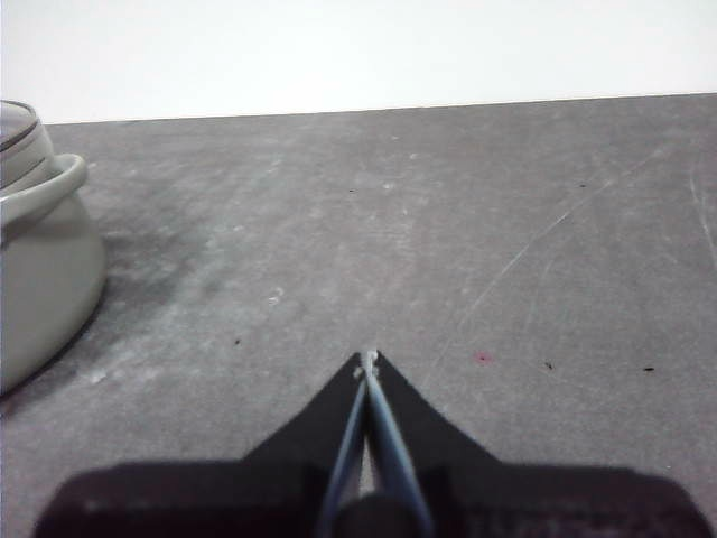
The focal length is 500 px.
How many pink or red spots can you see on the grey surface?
Just one
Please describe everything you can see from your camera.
A worn grey surface fills most of the view, marked with scratches, pale smudges and a few small dark specks. At the left edge is part of a rounded, pale grey-green container with a thick rim or handle, and a plain white background runs along the top. The tips of a dark gripper meet at the bottom centre.
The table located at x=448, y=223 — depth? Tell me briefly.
The table located at x=448, y=223 sits about 44.1 cm away.
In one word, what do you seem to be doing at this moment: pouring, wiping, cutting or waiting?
Waiting
